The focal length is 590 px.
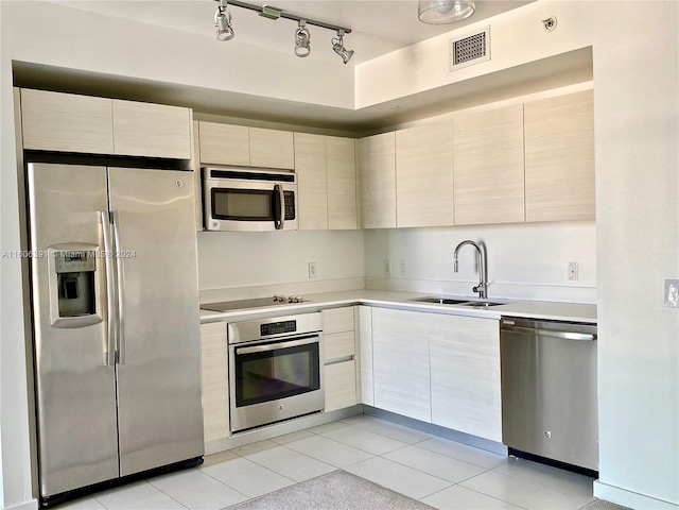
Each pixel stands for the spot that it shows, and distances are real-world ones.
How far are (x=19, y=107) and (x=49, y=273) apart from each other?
0.83 m

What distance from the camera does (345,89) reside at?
4238 mm

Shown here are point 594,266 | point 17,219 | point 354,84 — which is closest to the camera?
point 17,219

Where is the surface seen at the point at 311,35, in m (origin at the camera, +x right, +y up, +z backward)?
(-0.17, 1.33, -3.59)

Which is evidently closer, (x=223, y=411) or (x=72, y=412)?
(x=72, y=412)

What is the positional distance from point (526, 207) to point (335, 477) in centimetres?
195

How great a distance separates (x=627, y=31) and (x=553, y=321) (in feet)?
4.84

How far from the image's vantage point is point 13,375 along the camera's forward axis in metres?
2.89

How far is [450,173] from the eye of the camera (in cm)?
405

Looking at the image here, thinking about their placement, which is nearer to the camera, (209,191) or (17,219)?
(17,219)

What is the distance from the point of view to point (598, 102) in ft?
9.55

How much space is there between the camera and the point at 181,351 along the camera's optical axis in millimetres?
3447

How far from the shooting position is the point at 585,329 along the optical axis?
3047 mm

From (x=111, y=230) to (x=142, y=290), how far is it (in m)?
0.37

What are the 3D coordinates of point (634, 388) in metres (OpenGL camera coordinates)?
(1.40, -0.63, -2.81)

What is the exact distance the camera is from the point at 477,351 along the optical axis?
356 cm

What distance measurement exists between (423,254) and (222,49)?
2.16 m

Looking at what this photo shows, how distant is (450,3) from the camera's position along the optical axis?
253 cm

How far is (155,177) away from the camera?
3.34m

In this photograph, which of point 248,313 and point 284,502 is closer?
point 284,502

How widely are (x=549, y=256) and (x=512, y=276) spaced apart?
0.31 m

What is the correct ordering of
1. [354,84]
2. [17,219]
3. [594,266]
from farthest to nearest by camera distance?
1. [354,84]
2. [594,266]
3. [17,219]

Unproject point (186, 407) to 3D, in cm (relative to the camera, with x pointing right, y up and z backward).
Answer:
(-90, -89, -348)
